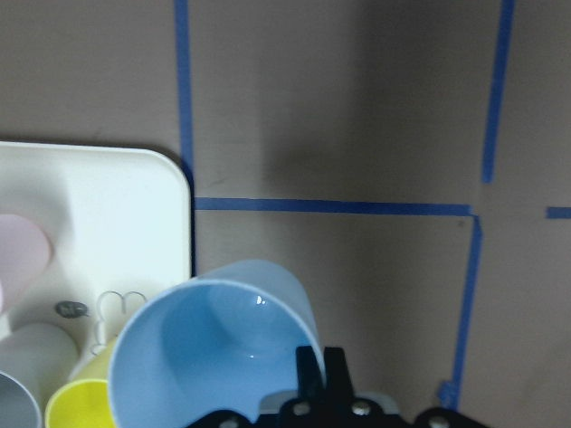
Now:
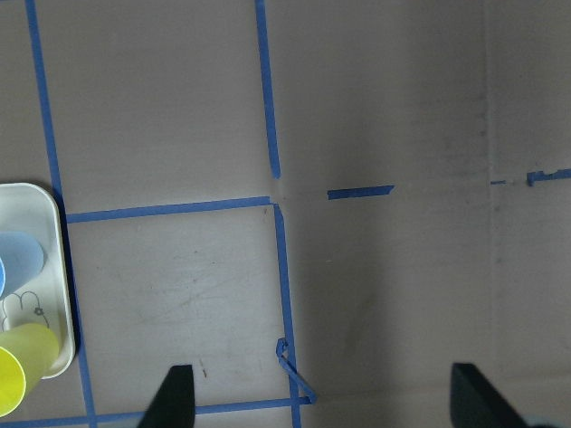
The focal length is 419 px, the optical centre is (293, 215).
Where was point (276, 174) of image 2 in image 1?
[486, 176]
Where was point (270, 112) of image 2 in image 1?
[498, 91]
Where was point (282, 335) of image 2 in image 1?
[447, 373]
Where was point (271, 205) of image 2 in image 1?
[470, 217]
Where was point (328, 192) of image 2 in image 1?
[549, 209]
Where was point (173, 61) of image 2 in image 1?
out of view
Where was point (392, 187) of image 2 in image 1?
out of view
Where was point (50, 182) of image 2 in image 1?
[178, 152]
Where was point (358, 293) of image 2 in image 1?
[550, 335]
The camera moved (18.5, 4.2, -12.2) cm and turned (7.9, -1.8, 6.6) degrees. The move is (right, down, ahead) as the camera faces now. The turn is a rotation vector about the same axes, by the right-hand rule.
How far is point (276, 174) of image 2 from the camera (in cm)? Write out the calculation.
Same point in image 1: (486, 176)
Lens distortion: small
With the camera's turn undone = (486, 176) rotated by (-7.9, 1.8, -6.6) degrees = (498, 211)
Parallax in x = 498 - 276 = 222 px
Pixels from centre = 498 - 293 = 205 px
Depth = (focal length * move right - pixels from centre * move ahead) / parallax = (419 * 18.5 - 205 * (-12.2)) / 222 = (7751.5 - (-2501)) / 222 = 10252.5 / 222 = 46.2 cm
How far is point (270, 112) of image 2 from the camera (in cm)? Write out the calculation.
Same point in image 1: (498, 91)
Lens distortion: small
With the camera's turn undone = (498, 91) rotated by (-7.9, 1.8, -6.6) degrees = (495, 127)
Parallax in x = 495 - 270 = 225 px
Pixels from centre = 495 - 293 = 202 px
Depth = (focal length * move right - pixels from centre * move ahead) / parallax = (419 * 18.5 - 202 * (-12.2)) / 225 = (7751.5 - (-2464.4)) / 225 = 10215.9 / 225 = 45.4 cm
